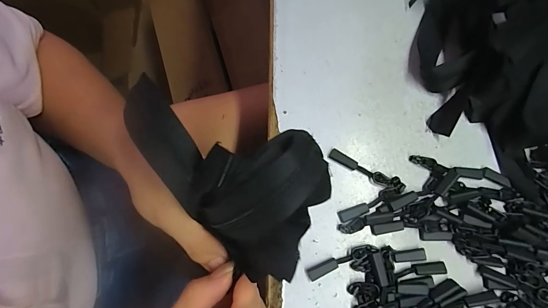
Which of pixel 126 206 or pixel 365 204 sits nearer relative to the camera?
pixel 365 204

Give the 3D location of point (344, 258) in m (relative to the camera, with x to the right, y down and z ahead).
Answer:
(0.055, 0.082, 0.235)

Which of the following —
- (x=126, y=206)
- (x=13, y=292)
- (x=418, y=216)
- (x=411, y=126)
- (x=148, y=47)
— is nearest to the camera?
(x=13, y=292)

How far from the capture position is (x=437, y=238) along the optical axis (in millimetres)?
240

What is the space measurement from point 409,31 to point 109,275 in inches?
14.28

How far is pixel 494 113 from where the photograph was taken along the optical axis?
0.829ft

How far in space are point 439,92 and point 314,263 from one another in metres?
0.182

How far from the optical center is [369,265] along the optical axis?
9.05 inches

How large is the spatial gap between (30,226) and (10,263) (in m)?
0.022

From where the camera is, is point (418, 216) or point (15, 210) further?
point (418, 216)

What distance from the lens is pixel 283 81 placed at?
10.73 inches

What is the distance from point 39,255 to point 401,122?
28.5 centimetres

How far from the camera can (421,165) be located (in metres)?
0.254

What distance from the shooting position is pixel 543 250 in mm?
234

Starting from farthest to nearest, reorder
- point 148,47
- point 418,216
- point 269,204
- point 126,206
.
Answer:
point 148,47 → point 126,206 → point 418,216 → point 269,204

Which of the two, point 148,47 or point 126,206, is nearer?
point 126,206

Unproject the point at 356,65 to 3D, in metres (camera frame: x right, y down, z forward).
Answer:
(0.075, -0.080, 0.272)

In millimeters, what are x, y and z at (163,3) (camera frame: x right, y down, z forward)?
(-335, -455, 911)

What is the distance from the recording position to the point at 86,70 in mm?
263

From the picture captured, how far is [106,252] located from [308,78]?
0.817 ft

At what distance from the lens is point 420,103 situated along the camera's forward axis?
10.61 inches

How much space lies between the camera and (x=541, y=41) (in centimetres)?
24.4

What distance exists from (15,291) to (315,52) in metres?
0.275
